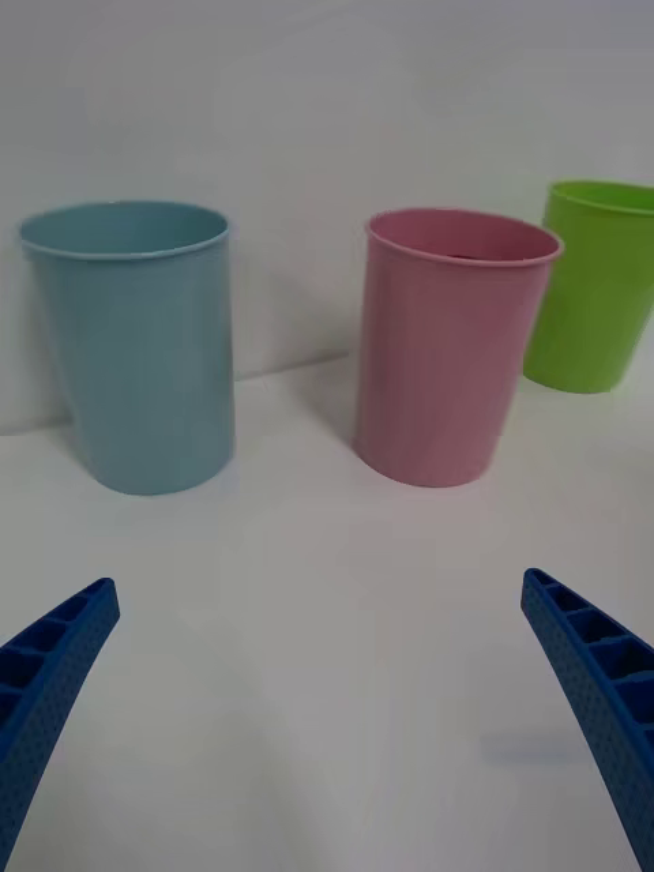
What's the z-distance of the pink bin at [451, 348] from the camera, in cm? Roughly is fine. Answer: 42
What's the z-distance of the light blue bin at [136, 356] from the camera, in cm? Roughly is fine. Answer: 41
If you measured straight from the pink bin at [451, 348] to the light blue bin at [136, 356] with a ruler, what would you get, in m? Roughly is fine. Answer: 0.25
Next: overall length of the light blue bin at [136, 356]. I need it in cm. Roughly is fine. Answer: 26
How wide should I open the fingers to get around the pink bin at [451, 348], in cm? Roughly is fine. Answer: 14
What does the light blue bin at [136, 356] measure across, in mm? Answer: 150
